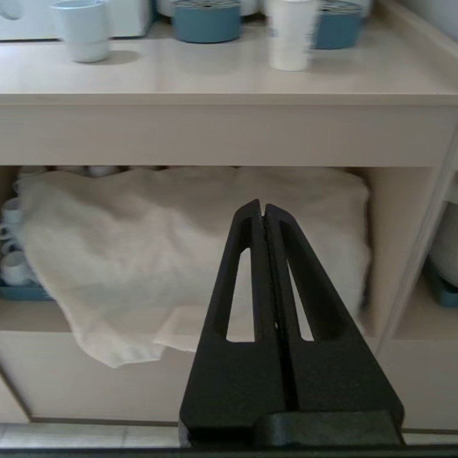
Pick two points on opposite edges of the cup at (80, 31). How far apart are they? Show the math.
True span ≈ 7.1 cm
Edges: (56, 31), (108, 31)
Apparent span = 108 - 56 = 52 px
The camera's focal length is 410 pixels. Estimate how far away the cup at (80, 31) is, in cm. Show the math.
Distance = focal length * true span / apparent span = 410 * 7.1 / 52 = 56.0 cm
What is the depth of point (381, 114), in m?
0.52
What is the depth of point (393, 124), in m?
0.53
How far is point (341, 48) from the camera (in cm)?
64.8
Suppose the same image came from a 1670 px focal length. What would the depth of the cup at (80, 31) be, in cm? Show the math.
Distance = focal length * true span / apparent span = 1670 * 7.1 / 52 = 228.0 cm
